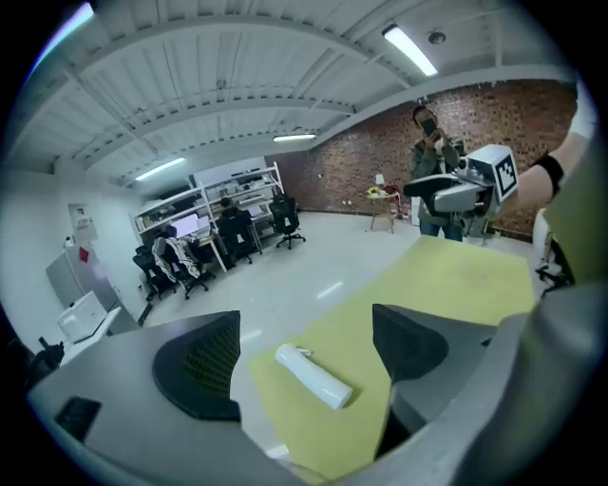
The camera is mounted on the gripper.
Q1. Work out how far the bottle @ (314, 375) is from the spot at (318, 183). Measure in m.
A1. They're about 5.2 metres apart.

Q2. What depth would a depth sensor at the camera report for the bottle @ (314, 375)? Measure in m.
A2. 0.2 metres, roughly.

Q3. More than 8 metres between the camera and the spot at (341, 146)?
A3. no

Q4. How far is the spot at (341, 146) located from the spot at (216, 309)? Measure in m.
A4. Approximately 4.5 metres.

